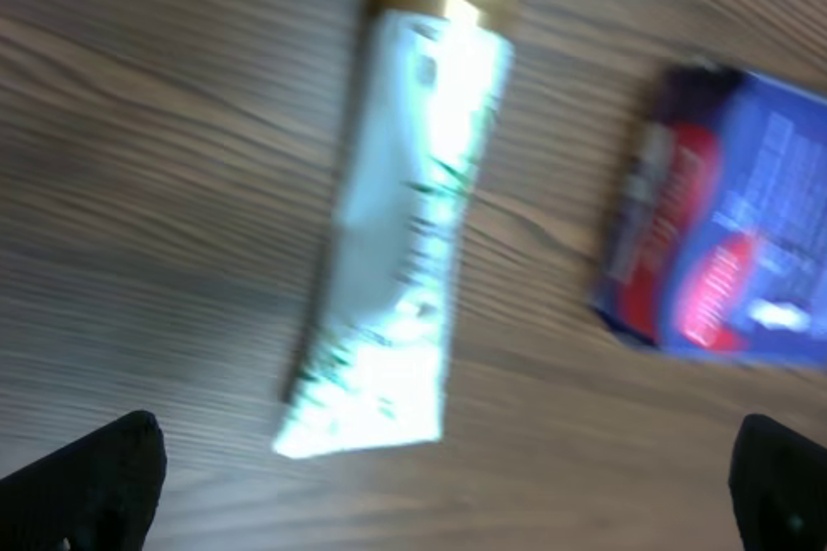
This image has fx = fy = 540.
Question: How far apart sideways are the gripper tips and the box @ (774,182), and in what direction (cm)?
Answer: right: 14.0 cm

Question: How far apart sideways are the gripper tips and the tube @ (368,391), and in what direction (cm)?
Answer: left: 2.9 cm

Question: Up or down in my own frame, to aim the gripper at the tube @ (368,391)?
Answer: down

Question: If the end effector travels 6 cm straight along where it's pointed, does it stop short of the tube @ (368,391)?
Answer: yes

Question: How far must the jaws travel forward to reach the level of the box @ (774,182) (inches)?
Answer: 5.7 in

